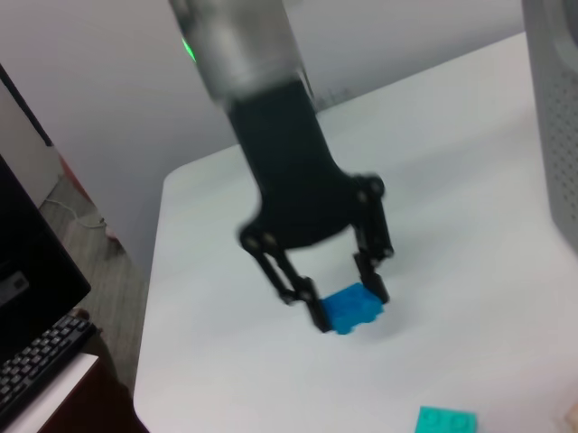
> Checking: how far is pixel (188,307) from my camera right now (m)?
In camera coordinates, pixel (188,307) has a depth of 0.487 metres.
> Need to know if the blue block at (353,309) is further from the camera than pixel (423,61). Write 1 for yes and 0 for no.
0
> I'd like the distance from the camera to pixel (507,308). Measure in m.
Looking through the camera, pixel (507,308) is about 0.365 metres away.
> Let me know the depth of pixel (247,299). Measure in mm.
The z-distance from the camera to pixel (247,299) is 467 millimetres.
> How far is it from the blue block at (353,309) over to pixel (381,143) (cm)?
The 3D distance between the blue block at (353,309) and pixel (381,143) comes to 27.2 centimetres.
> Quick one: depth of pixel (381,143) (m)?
The depth of pixel (381,143) is 0.589 metres.
